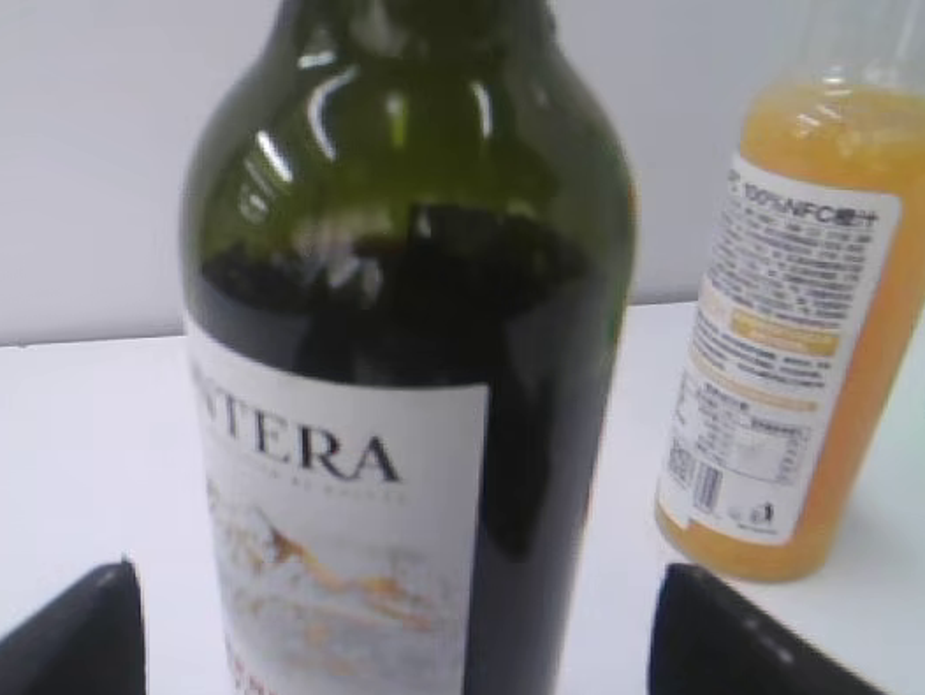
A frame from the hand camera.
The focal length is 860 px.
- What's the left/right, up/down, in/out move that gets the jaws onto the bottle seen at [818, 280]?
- Go 10.7 cm right, 2.3 cm up and 11.4 cm forward.
